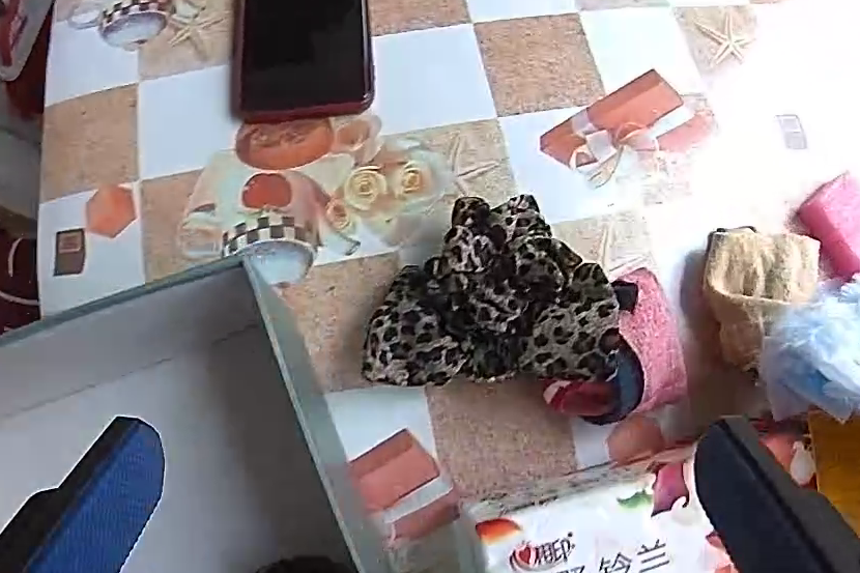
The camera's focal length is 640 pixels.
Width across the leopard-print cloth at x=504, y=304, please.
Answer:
0.101 m
